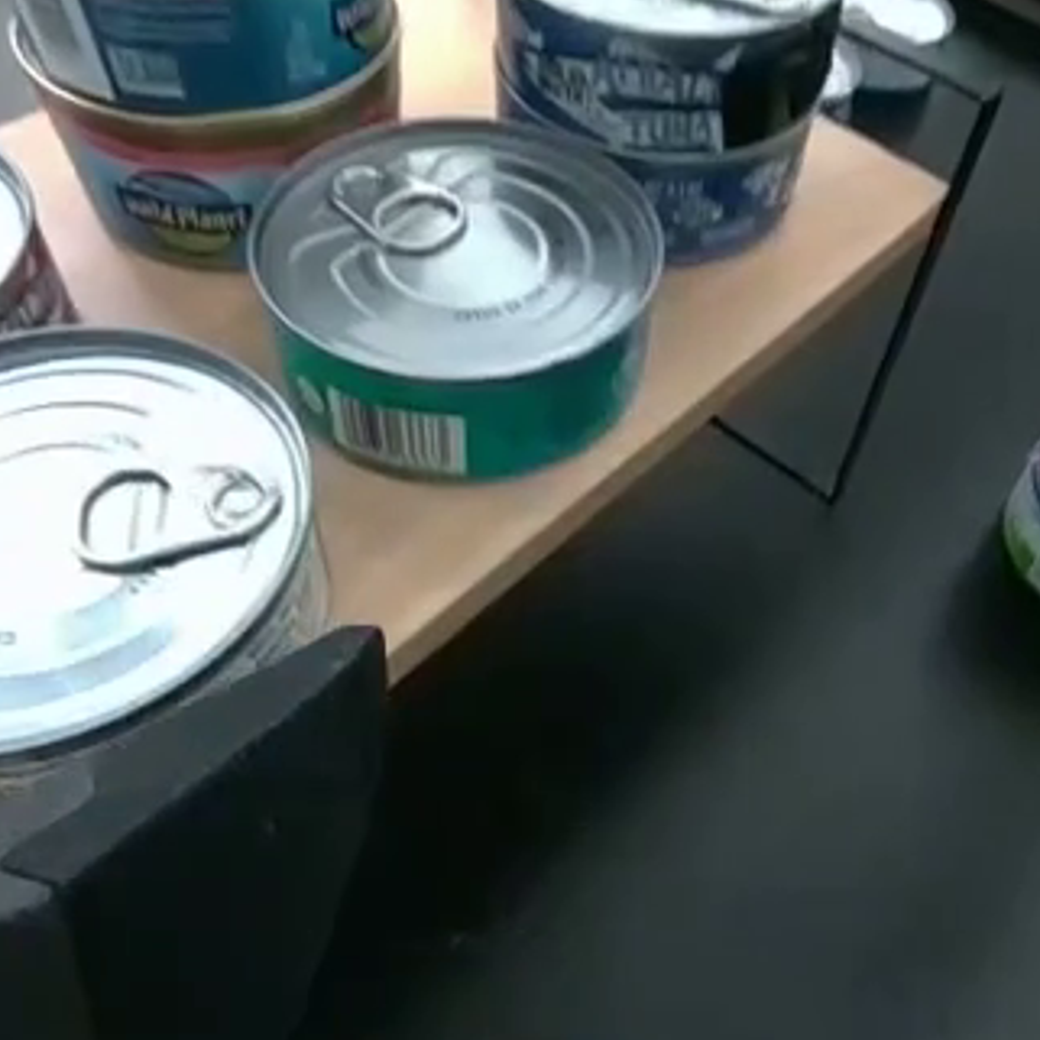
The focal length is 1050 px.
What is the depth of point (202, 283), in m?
0.249
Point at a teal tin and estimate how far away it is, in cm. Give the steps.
Position in the image: (455, 238)
Edges: (264, 299), (652, 299)
Size in pixels = 652 − 264 = 388 px
True size ≈ 7.7 cm
Depth = focal length × true size / size in pixels = 1050 × 7.7 / 388 = 20.8 cm
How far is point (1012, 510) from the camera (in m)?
0.403
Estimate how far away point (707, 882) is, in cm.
32.1
